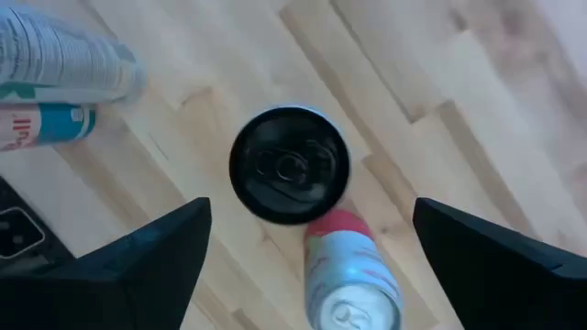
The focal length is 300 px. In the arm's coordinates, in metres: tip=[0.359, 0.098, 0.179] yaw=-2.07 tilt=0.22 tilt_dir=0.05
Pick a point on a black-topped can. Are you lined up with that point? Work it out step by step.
Black-topped can: pixel (289, 165)
Where the gripper would land: (322, 193)
Offset right in the image ≈ -0.015 m
Offset up in the image ≈ 0.013 m
Image right, in the arm's axes = (cos(yaw), sin(yaw)) = (cos(-2.07), sin(-2.07)) = (-0.479, -0.878)
Image up, in the arm's axes = (-sin(yaw), cos(yaw)) = (0.878, -0.479)
Move = offset right × image right + offset up × image up = -0.015 × (-0.479, -0.878) + 0.013 × (0.878, -0.479) = (0.019, 0.007) m
Target = tip + move = (0.359, 0.098) + (0.019, 0.007) = (0.378, 0.105) m
Length of the move = √(0.019² + 0.007²) = 0.02025 m
Lined up (within 0.02 m)? 0.02025 ≥ 0.02, so no
